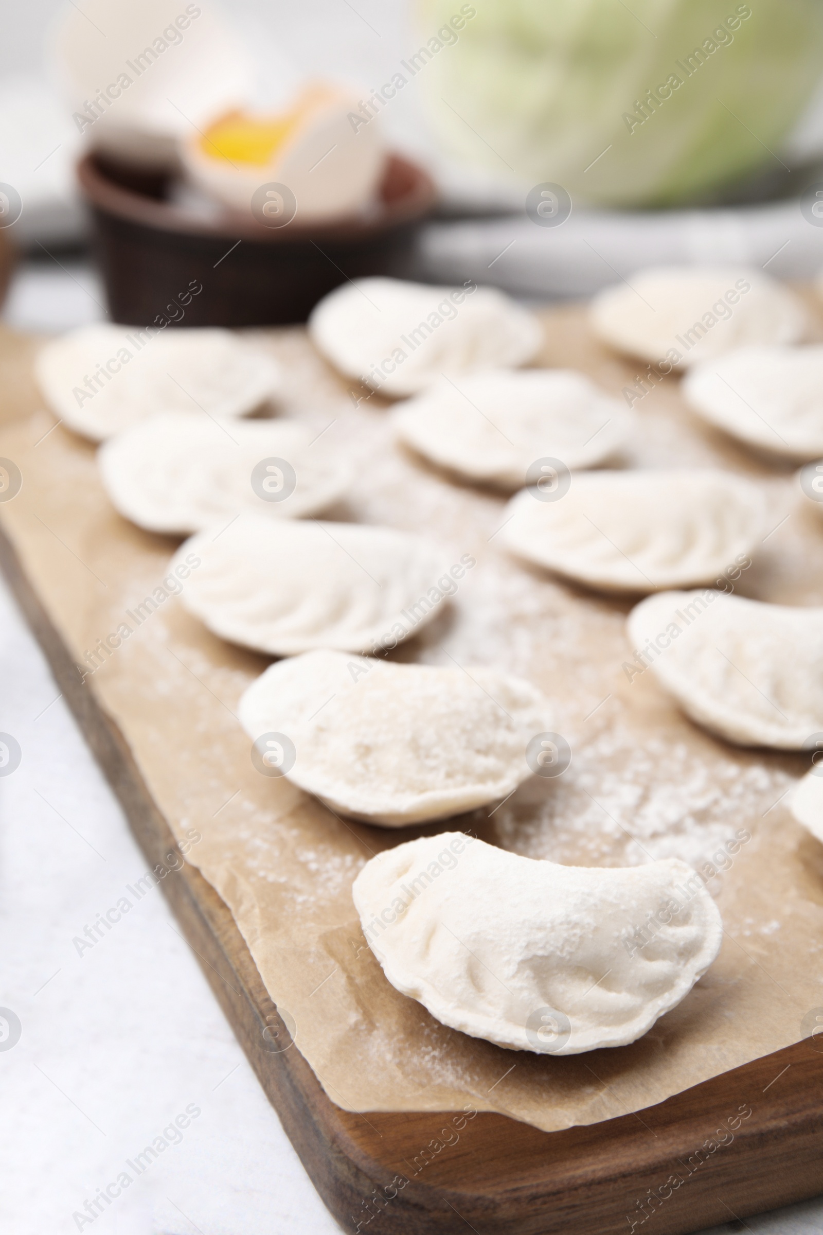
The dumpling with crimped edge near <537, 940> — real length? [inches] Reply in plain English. I'd put the dumpling with crimped edge near <537, 940> at 2.9 inches.
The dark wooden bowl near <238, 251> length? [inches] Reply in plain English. 4.0 inches.
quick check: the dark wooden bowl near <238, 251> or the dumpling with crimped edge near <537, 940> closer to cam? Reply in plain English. The closer one is the dumpling with crimped edge.
